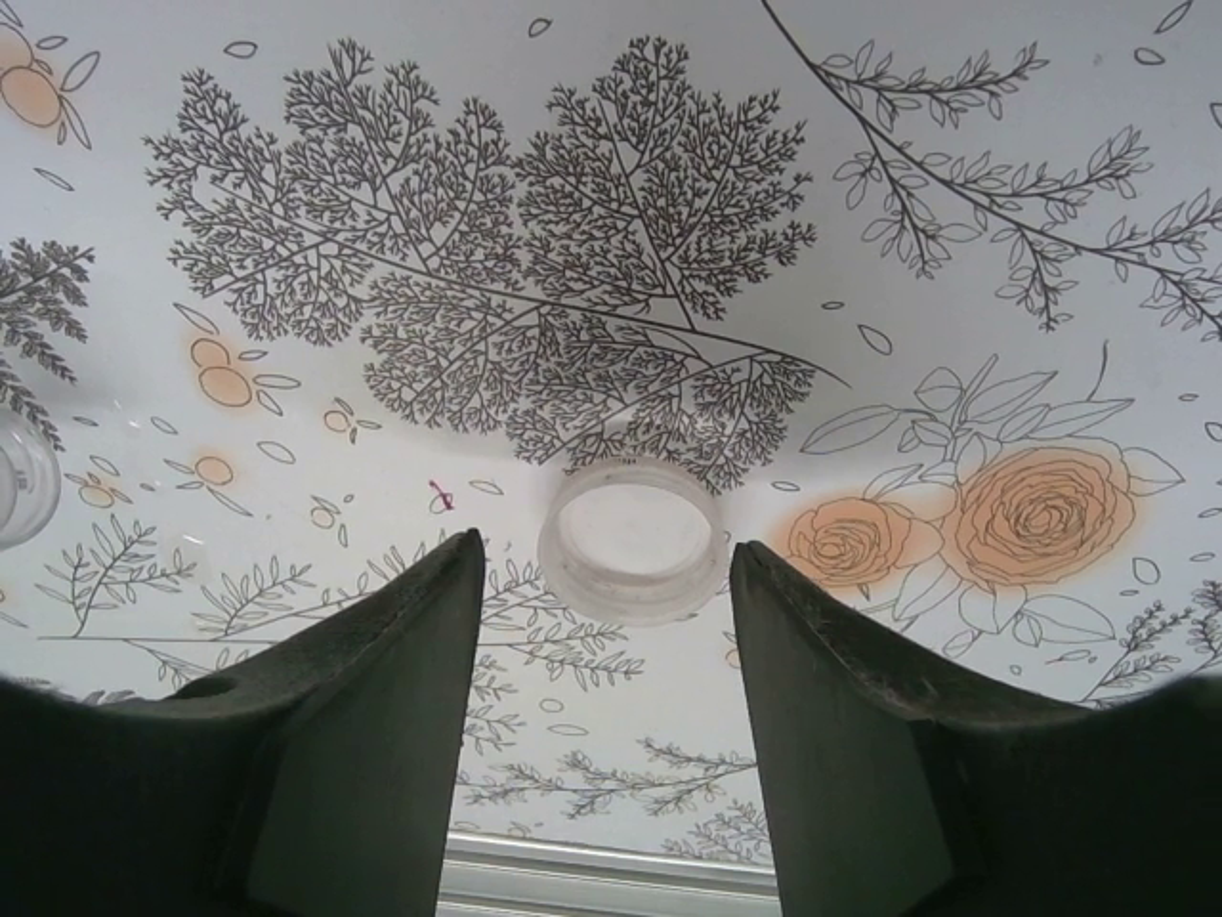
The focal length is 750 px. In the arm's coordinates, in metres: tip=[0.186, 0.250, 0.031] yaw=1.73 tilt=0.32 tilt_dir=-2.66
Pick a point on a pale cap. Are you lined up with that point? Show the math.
Pale cap: at (632, 537)
Going straight down, the gripper lands at: (617, 489)
Gap right in the image ≈ 0.004 m
Gap up in the image ≈ -0.014 m
Image right, in the arm's axes = (cos(yaw), sin(yaw)) = (cos(1.73), sin(1.73)) = (-0.159, 0.987)
Image up, in the arm's axes = (-sin(yaw), cos(yaw)) = (-0.987, -0.159)
Move = gap right * image right + gap up * image up = 0.004 * (-0.159, 0.987) + (-0.014) * (-0.987, -0.159) = (0.013, 0.006) m
Target = tip + move = (0.186, 0.250) + (0.013, 0.006) = (0.199, 0.256) m
Distance to move = sqrt(0.013^2 + 0.006^2) = 0.014 m
Lined up (within 0.02 m)? 0.014 < 0.02, so yes
